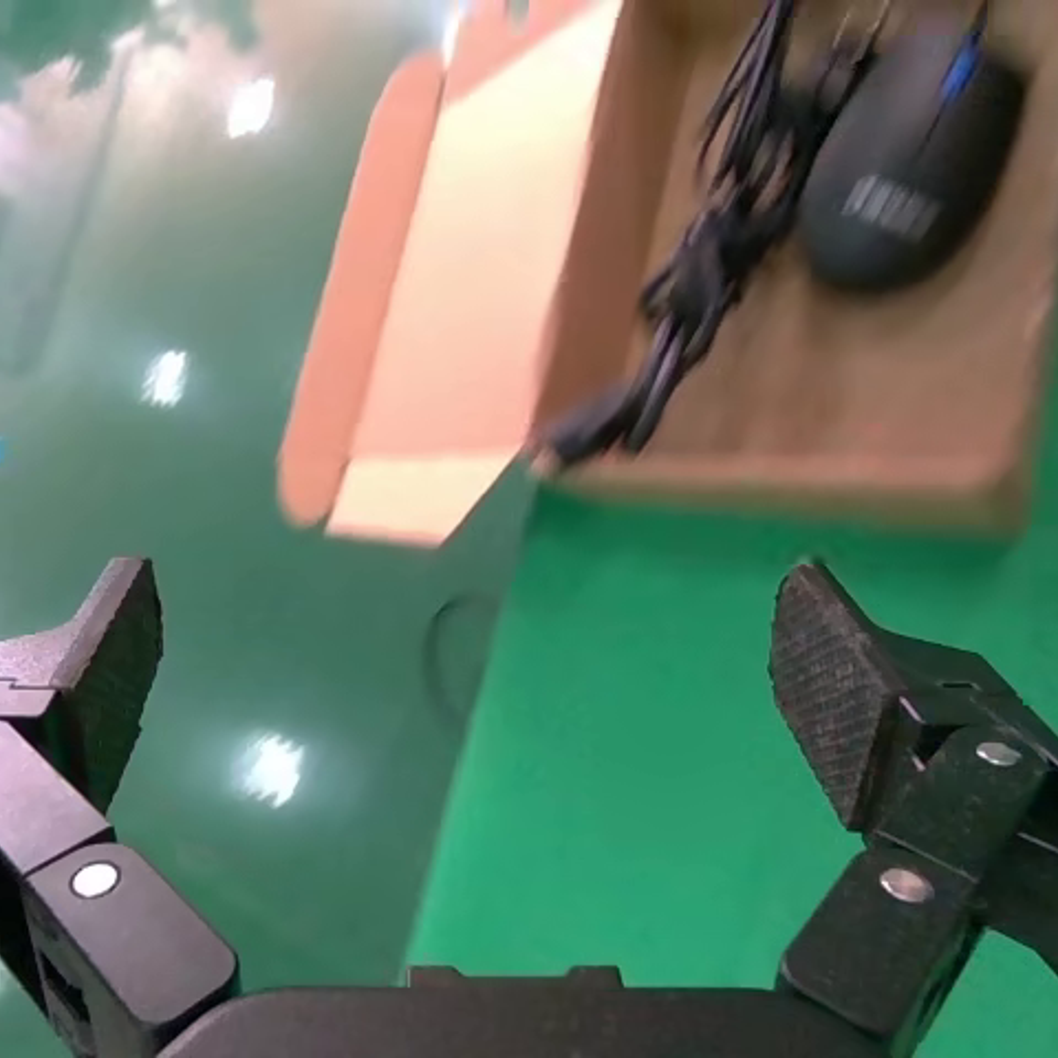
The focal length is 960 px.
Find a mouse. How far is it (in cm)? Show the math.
Position in the image: (922, 137)
Opposite edges: (836, 123), (991, 201)
Span in the image = √((991 - 836)² + (201 - 123)²) = 174 px
Physical span ≈ 6.6 cm
Depth = focal length × physical span / span in the image = 960 × 6.6 / 174 = 36.4 cm
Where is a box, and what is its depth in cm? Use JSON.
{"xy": [856, 408], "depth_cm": 37.5}
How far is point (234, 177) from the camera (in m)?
2.098
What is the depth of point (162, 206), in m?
2.281
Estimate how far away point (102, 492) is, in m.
2.201
